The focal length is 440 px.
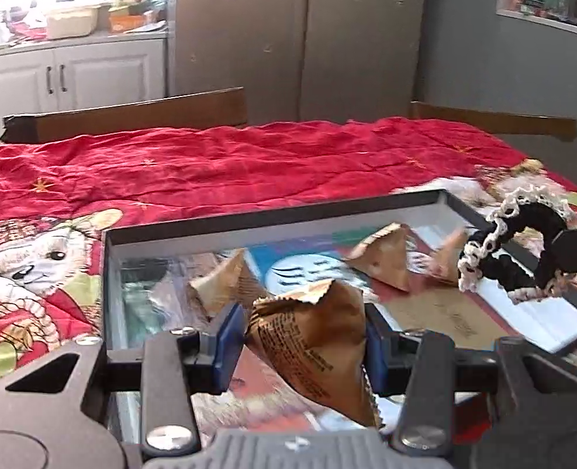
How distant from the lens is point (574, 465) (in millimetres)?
47

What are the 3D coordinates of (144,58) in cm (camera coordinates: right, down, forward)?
(-57.8, -69.0, 155.7)

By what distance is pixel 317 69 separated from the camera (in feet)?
4.702

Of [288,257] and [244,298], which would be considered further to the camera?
[288,257]

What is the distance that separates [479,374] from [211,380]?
0.064 m

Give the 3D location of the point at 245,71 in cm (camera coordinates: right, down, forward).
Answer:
(-14.6, -53.9, 136.6)

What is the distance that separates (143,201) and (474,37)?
52.54 inches

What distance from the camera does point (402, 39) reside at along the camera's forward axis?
1.465 meters

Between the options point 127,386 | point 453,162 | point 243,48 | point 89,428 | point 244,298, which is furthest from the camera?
point 243,48

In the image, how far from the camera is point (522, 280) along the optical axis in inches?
7.55

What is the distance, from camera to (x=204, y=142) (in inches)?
21.82

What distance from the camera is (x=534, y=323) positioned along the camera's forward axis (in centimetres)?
29.2

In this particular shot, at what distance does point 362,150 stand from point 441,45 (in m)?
1.152

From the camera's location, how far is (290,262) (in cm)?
34.7

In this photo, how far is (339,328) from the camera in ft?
0.403

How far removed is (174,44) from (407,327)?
1247 millimetres

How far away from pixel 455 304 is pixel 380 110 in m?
1.388

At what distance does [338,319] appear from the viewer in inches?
4.83

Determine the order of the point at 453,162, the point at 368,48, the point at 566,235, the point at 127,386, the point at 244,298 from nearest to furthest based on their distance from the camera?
the point at 127,386
the point at 566,235
the point at 244,298
the point at 453,162
the point at 368,48

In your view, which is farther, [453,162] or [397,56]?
[397,56]

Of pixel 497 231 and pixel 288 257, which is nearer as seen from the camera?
pixel 497 231

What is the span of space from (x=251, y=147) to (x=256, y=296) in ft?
1.027

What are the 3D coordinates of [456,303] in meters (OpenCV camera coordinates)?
(0.129, 0.054, 0.314)
